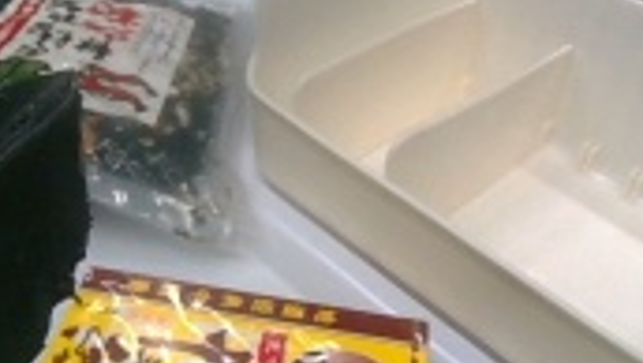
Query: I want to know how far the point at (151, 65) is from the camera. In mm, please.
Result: 379 mm
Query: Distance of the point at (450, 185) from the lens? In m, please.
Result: 0.345 m
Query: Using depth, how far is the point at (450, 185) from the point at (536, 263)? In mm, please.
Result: 48 mm
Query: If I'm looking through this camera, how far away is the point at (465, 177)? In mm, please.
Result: 350 mm
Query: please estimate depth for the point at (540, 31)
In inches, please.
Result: 14.9 in
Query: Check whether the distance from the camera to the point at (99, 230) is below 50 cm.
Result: yes
